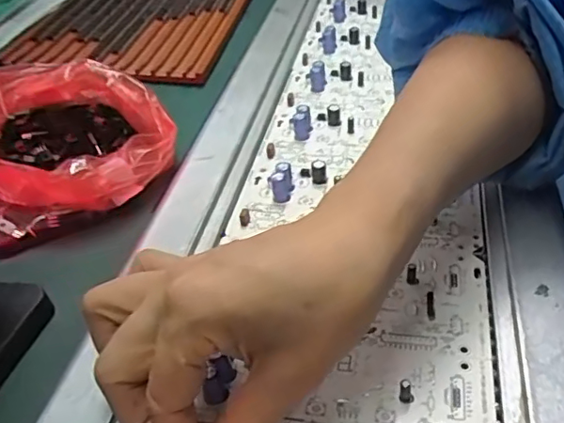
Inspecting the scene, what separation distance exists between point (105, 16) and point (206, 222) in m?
0.33

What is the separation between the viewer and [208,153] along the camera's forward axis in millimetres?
403

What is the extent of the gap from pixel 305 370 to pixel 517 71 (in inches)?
6.99

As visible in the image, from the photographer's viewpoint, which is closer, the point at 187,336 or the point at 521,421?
the point at 187,336

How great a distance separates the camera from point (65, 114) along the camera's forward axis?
0.42 metres

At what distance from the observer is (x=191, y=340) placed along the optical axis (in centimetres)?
19.1

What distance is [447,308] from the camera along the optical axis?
28.7cm

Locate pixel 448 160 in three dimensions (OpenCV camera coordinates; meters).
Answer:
(0.072, -0.022, 0.238)

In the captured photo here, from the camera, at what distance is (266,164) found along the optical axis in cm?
40.5

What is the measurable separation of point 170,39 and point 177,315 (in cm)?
40.7

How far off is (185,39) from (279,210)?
255 millimetres

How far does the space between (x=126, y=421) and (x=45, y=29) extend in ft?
1.48

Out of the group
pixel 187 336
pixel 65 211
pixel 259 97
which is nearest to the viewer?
pixel 187 336

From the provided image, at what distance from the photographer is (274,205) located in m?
0.37

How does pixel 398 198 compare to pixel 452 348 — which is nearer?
pixel 398 198

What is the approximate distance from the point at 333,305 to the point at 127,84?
0.26 m

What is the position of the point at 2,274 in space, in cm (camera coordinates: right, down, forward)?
(-14.8, 3.5, 30.6)

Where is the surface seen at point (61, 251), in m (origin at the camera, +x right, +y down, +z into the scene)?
(-0.128, 0.024, 0.334)

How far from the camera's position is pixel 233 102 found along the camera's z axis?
460 mm

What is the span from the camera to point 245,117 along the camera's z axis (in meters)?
0.45

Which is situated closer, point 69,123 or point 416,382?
point 416,382

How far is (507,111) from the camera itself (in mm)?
264

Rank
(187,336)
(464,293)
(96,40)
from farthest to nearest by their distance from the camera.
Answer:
(96,40)
(464,293)
(187,336)
